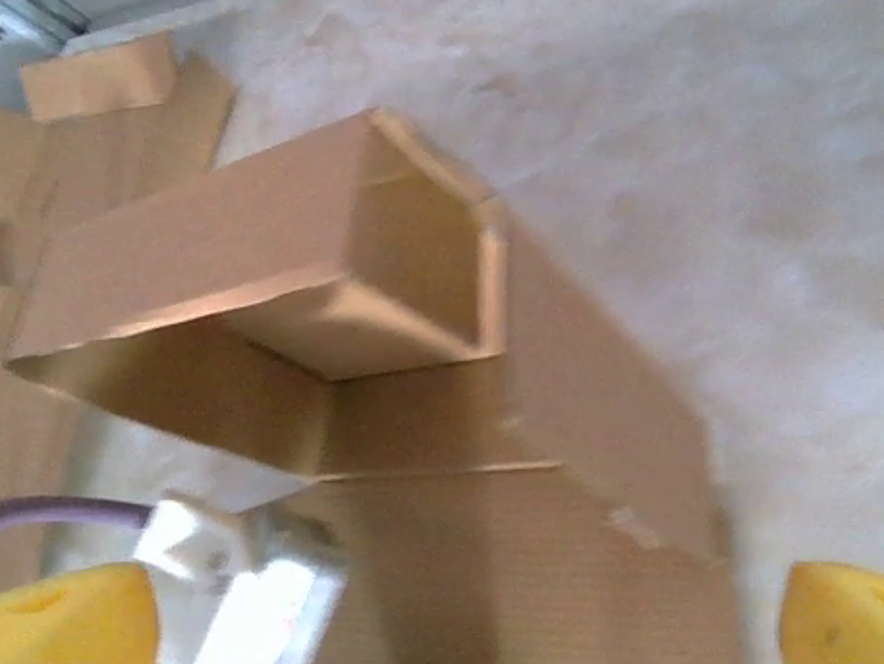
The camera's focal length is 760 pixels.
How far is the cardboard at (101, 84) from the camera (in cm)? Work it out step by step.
True size ≈ 4.6 cm
Endpoints: (93, 50), (108, 110)
Apparent size = √((108 − 93)² + (110 − 50)²) = 62 px
Distance from the camera = focal length × true size ÷ apparent size = 760 × 4.6 ÷ 62 = 56.4 cm
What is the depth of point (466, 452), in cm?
31.9
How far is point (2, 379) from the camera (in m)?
0.552
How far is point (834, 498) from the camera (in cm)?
24.4
